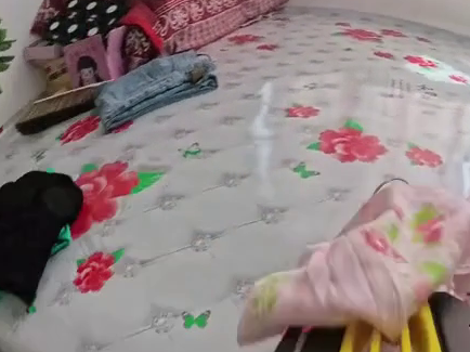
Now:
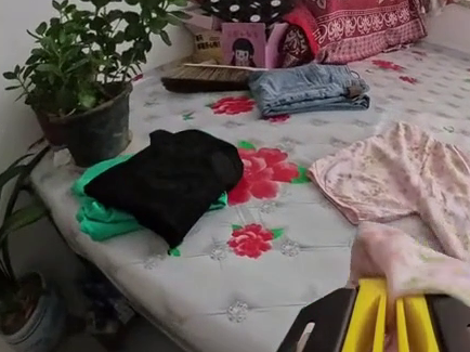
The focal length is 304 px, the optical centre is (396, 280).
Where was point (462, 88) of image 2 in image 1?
[329, 42]
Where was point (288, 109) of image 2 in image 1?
[130, 115]
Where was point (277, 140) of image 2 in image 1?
[120, 151]
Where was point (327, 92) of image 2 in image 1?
[168, 83]
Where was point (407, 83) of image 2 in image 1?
[266, 51]
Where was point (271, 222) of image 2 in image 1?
[112, 245]
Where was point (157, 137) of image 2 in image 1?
[2, 192]
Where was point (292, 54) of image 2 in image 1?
[136, 56]
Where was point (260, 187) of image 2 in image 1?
[101, 210]
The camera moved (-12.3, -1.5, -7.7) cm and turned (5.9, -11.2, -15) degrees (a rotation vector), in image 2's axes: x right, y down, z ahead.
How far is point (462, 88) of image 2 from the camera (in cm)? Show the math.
Match in image 1: (329, 42)
Lens distortion: too large to triangulate
Estimated depth ≈ 122.9 cm
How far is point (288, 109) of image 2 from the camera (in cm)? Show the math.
Match in image 1: (130, 115)
Lens distortion: too large to triangulate
Estimated depth ≈ 74.8 cm
